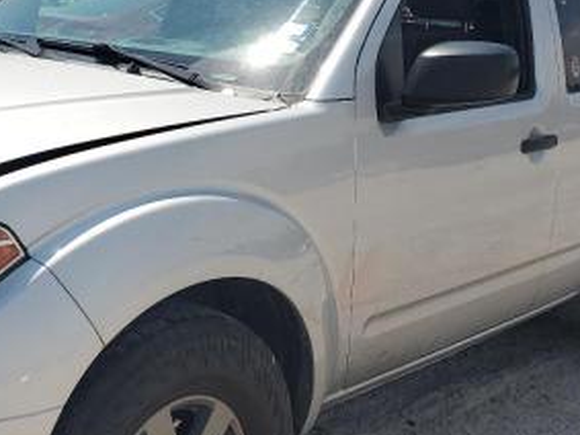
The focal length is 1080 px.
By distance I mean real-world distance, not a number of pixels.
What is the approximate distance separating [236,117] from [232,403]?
72 cm

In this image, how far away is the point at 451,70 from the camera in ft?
9.99

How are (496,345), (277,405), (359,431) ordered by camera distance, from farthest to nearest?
(496,345), (359,431), (277,405)

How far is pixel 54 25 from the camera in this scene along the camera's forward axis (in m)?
3.59

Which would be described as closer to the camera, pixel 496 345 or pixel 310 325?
pixel 310 325

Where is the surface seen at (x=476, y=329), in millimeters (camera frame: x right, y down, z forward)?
(650, 393, 3877)

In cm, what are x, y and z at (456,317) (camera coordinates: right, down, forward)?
(55, 33, 365)

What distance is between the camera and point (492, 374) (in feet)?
16.4

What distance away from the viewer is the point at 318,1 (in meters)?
3.22

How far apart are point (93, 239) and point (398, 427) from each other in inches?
90.3

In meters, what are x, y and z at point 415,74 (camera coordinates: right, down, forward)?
(0.35, -0.40, 3.09)

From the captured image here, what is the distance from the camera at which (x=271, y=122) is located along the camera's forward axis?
281 cm

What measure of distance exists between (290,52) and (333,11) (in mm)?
192

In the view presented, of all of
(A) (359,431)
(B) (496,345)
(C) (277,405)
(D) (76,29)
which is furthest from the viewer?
(B) (496,345)

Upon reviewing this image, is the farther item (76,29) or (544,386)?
(544,386)

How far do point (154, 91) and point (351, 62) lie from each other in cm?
57

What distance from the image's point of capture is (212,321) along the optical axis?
8.44 ft

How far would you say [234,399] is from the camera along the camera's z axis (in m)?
2.64

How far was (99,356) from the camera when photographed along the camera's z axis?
7.64 feet

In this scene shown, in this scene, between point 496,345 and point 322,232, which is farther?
point 496,345

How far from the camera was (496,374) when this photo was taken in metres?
4.99

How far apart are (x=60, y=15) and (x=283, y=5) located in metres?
0.88

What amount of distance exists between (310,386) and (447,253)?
0.72 metres
